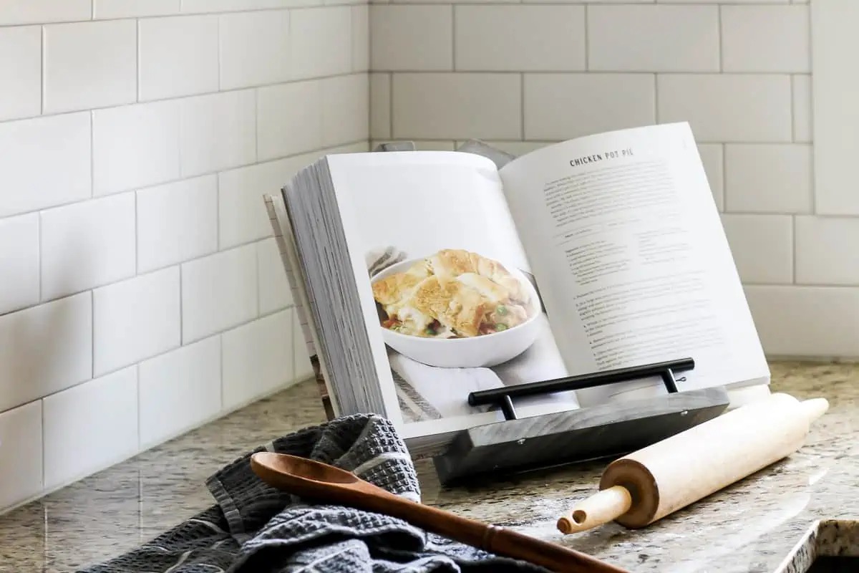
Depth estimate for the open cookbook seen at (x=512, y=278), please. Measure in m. 1.63m
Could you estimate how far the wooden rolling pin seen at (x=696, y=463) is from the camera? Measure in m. 1.49m
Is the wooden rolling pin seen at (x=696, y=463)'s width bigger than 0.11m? no
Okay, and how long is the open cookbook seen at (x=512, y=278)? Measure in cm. 40cm
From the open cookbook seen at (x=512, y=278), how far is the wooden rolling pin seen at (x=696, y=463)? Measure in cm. 26cm
